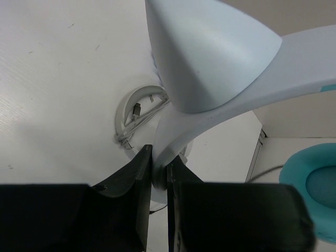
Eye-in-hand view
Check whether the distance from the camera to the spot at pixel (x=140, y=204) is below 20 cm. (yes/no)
Yes.
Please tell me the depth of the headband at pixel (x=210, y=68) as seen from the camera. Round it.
Around 8 cm.
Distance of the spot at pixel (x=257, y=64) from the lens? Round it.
Around 8 cm.
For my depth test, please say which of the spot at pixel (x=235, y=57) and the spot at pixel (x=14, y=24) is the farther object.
The spot at pixel (x=14, y=24).
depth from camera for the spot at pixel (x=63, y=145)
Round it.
Around 41 cm.
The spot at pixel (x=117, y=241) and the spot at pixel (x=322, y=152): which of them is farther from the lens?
The spot at pixel (x=322, y=152).
